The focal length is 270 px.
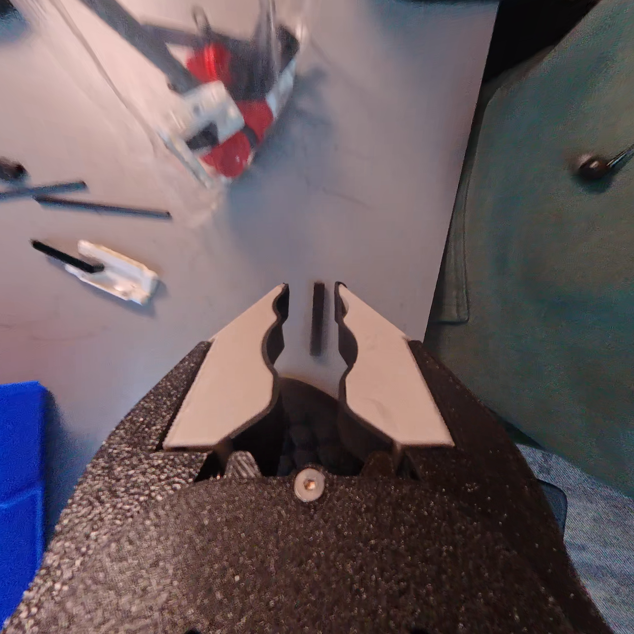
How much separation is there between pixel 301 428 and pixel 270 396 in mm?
118

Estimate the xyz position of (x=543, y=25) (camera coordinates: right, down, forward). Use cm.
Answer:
(22.1, -28.5, 26.0)

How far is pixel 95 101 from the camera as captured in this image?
205mm

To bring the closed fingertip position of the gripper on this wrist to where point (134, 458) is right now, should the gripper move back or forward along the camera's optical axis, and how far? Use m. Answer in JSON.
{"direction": "back", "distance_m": 0.093}

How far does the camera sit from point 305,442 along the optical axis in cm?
17.9

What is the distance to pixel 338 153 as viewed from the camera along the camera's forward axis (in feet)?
0.702

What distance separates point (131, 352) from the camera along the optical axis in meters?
0.196

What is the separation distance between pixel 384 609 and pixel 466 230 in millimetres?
221

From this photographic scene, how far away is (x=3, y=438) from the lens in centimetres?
14.5

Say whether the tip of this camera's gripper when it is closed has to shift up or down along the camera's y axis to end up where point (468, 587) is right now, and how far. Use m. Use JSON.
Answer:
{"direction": "down", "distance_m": 0.055}

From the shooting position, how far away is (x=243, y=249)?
0.674 ft

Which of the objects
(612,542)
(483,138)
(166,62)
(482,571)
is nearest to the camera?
(482,571)

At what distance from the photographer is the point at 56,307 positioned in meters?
0.195

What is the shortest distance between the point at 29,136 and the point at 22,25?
0.294ft

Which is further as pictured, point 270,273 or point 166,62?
point 270,273

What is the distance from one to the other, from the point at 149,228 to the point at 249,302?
9.4 cm

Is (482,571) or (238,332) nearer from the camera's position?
(482,571)

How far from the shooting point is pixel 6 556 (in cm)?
14.2

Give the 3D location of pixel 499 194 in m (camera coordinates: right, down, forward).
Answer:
(0.128, -0.085, 0.186)

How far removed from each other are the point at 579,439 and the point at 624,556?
4.540 ft

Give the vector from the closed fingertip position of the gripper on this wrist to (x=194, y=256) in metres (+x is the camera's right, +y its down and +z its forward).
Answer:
(-0.093, -0.032, 0.050)

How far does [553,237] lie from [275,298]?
6.72 inches

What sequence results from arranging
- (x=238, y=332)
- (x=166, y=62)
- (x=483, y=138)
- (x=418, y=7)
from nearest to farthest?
(x=238, y=332), (x=166, y=62), (x=483, y=138), (x=418, y=7)

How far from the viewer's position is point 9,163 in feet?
0.632

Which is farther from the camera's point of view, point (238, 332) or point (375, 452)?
point (238, 332)

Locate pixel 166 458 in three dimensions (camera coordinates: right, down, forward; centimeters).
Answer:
(-3.4, 3.2, 6.0)

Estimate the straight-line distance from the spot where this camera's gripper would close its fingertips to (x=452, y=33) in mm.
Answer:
263
